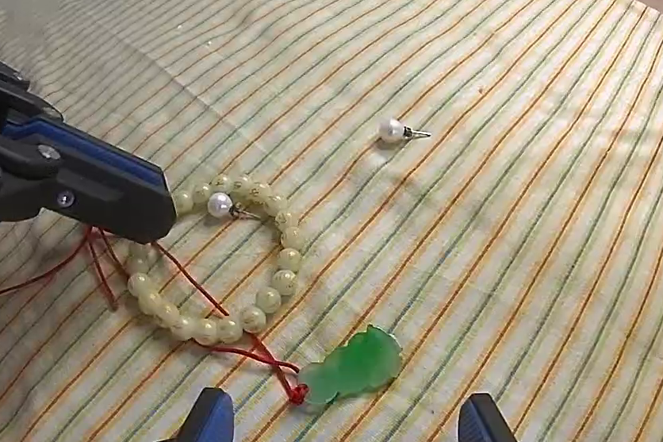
(1) how wide the green pendant at (354,367) is in cm?
Solution: 1.6cm.
(2) Compute the real length of the green pendant at (354,367).
1) 3.2cm
2) 1.7cm
Solution: 1
(3) quick check: the green pendant at (354,367) or the pearl earring at (220,203) closer to cam?
1) the pearl earring
2) the green pendant
Solution: 2
(4) How far is the pearl earring at (220,203) away from the green pendant at (354,367)?
1) 29.6cm
2) 7.1cm
3) 14.5cm
Solution: 2
